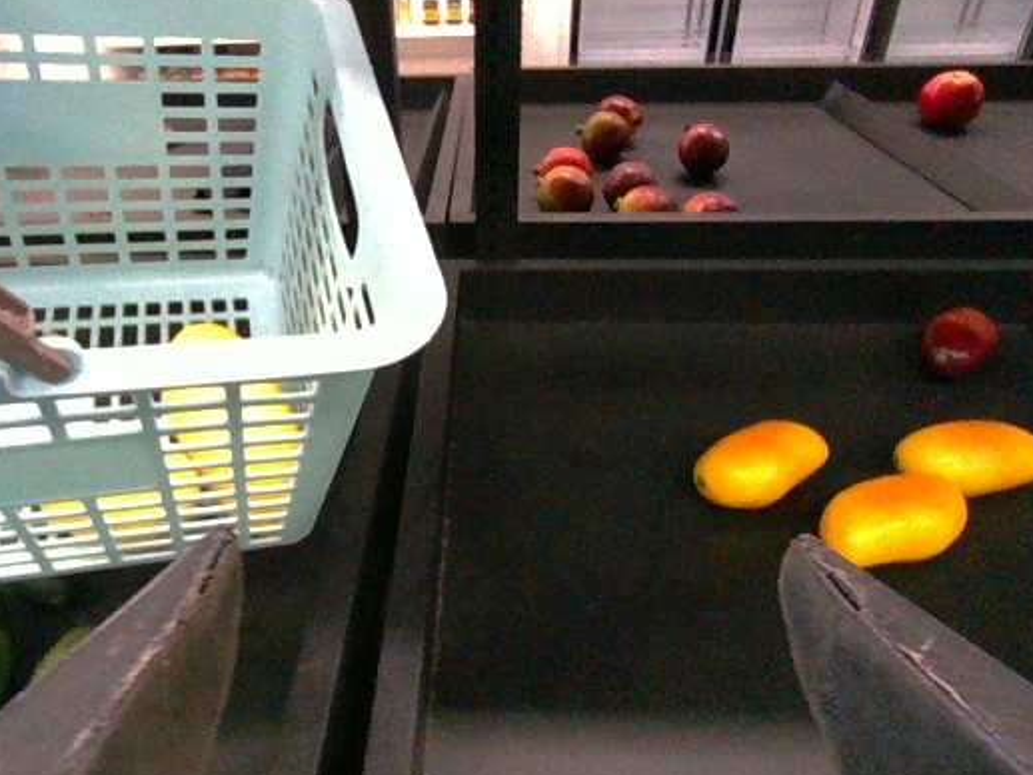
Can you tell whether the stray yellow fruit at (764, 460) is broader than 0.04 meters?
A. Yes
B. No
A. Yes
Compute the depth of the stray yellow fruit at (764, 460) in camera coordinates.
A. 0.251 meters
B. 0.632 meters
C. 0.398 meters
B. 0.632 meters
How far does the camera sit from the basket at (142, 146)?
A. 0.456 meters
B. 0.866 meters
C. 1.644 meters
A. 0.456 meters
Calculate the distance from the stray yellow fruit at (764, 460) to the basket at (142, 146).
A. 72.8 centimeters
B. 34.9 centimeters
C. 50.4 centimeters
C. 50.4 centimeters
